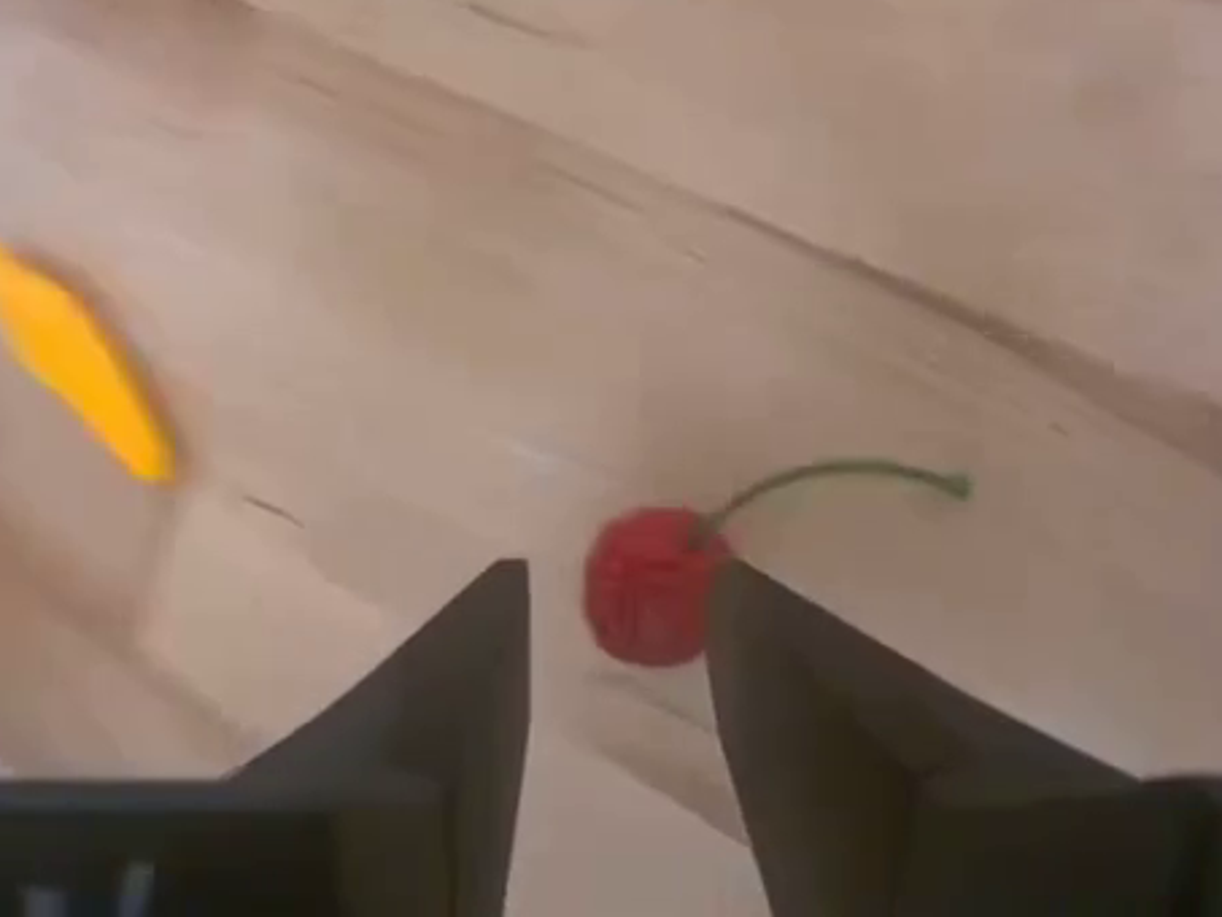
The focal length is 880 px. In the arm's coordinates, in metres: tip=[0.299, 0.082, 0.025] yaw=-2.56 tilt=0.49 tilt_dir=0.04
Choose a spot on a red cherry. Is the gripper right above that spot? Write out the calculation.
Red cherry: pixel (656, 554)
Where the gripper would land: (702, 530)
Gap right in the image: about -0.005 m
Gap up in the image: about -0.003 m
Image right, in the arm's axes = (cos(yaw), sin(yaw)) = (cos(-2.56), sin(-2.56)) = (-0.836, -0.549)
Image up, in the arm's axes = (-sin(yaw), cos(yaw)) = (0.549, -0.836)
Move = gap right * image right + gap up * image up = -0.005 * (-0.836, -0.549) + (-0.003) * (0.549, -0.836) = (0.003, 0.005) m
Target = tip + move = (0.299, 0.082) + (0.003, 0.005) = (0.302, 0.087) m
Distance to move = sqrt(0.003^2 + 0.005^2) = 0.006 m
Lined up (within 0.02 m)? 0.006 < 0.02, so yes
